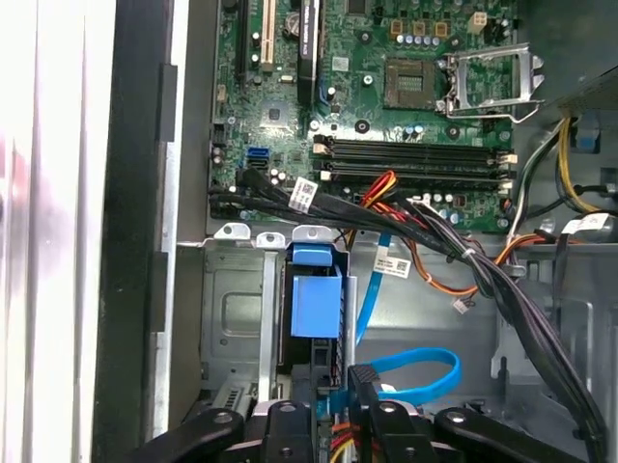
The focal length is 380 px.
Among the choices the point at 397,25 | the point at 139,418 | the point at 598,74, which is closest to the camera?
the point at 139,418

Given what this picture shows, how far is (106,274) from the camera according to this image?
145mm

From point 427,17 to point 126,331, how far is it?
0.321m

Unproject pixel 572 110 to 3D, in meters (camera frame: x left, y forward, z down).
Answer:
(-0.203, 0.289, -0.096)

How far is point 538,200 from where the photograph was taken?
321 millimetres

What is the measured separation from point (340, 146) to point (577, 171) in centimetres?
20.7

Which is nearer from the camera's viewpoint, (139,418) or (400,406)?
(400,406)

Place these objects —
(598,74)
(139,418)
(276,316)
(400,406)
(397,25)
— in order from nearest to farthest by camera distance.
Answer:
1. (400,406)
2. (139,418)
3. (276,316)
4. (598,74)
5. (397,25)

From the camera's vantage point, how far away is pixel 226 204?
28.7 cm

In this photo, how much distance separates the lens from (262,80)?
30.7cm

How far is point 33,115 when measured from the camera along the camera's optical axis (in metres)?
0.318

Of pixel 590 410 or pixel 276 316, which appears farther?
pixel 590 410

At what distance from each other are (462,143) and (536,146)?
0.068 meters

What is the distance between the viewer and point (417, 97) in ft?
1.017

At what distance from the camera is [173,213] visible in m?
0.154

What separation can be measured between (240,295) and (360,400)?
0.204 metres

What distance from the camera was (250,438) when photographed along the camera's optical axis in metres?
0.105

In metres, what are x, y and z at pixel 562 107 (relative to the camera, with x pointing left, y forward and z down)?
(-0.192, 0.284, -0.096)

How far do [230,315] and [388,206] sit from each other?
155 millimetres

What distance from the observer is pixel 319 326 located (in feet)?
0.540

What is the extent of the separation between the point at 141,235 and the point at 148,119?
4.5 cm

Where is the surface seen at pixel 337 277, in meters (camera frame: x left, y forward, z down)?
(-0.013, 0.167, 0.018)

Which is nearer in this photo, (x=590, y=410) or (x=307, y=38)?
(x=590, y=410)
